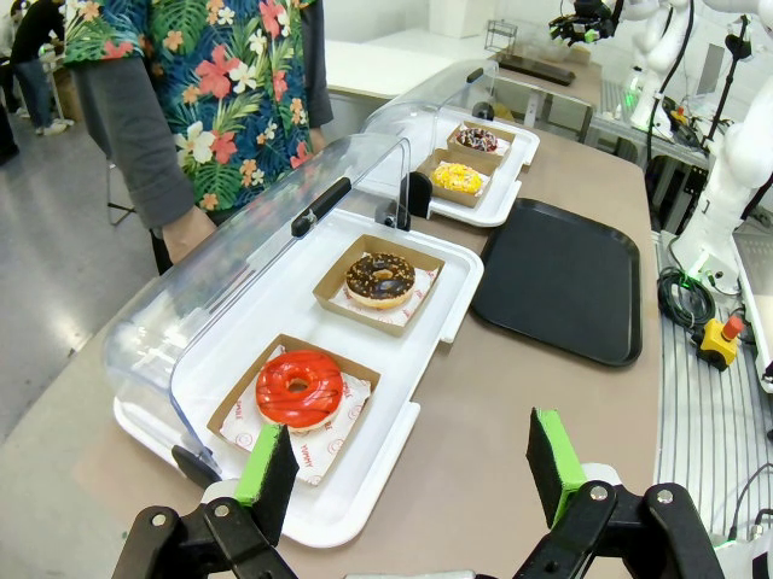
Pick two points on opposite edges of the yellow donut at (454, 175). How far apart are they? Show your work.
Physical size ≈ 9.4 cm
Edge pixels: (433, 172), (483, 182)
Size in pixels = √((483 − 433)² + (182 − 172)²) = 51 px
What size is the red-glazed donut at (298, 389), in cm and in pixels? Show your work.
Physical size ≈ 9.1 cm
Edge pixels: (256, 390), (342, 390)
Size in pixels = 342 − 256 = 86 px
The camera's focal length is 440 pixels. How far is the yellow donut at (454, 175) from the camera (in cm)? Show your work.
Distance = focal length × physical size / size in pixels = 440 × 9.4 / 51 = 81.1 cm
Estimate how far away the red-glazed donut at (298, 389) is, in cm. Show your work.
Distance = focal length × physical size / size in pixels = 440 × 9.1 / 86 = 46.6 cm
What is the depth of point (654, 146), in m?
1.582
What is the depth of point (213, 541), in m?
0.096
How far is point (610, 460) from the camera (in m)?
0.434
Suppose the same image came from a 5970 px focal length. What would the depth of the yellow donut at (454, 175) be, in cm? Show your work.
Distance = focal length × physical size / size in pixels = 5970 × 9.4 / 51 = 1100.4 cm
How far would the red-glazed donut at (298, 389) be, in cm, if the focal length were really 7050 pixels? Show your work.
Distance = focal length × physical size / size in pixels = 7050 × 9.1 / 86 = 746.0 cm
